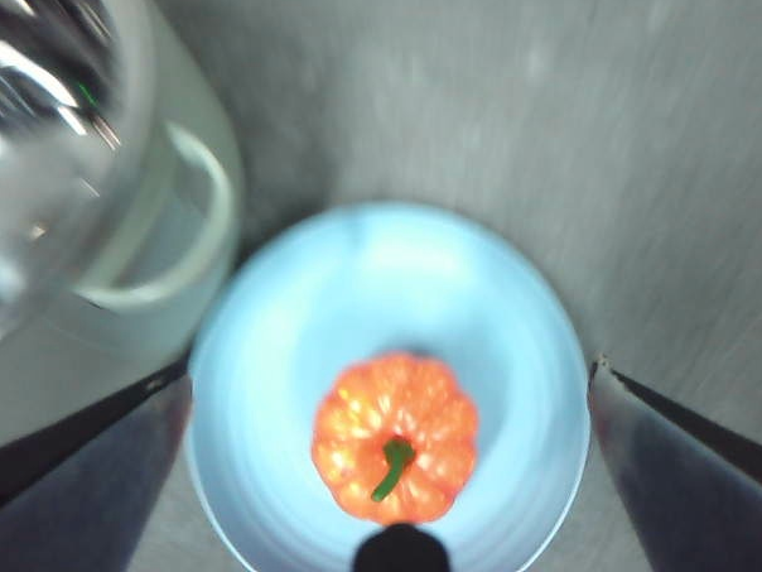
Query: How far is the pumpkin located at (395, 452) from where the picture was taken?
A) 0.134 m
B) 0.239 m
Result: B
Query: How much does the wrist need to advance for the fingertips to be even with the plate located at (382, 282)?
A) 0.180 m
B) 0.091 m
C) 0.023 m
D) 0.046 m
Result: A
Query: Find the gripper displacement, left-right and up-down in the camera view, that aligns it with the pumpkin located at (395, 452).
A) right by 0.002 m, up by 0.087 m
B) right by 0.002 m, down by 0.087 m
Result: B
